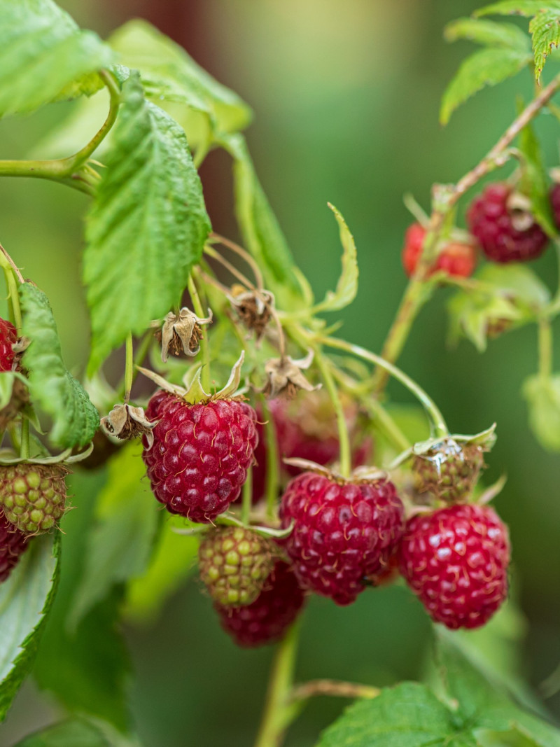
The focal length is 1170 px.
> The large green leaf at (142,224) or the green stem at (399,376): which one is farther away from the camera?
The green stem
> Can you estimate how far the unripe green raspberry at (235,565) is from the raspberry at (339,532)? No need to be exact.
About 19 millimetres
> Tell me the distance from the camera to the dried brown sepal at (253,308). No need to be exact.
About 210 millimetres
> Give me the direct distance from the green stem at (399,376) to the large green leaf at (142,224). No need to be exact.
About 65 millimetres
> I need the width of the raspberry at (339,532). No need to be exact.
About 20 millimetres
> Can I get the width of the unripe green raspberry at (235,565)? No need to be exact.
About 13 millimetres
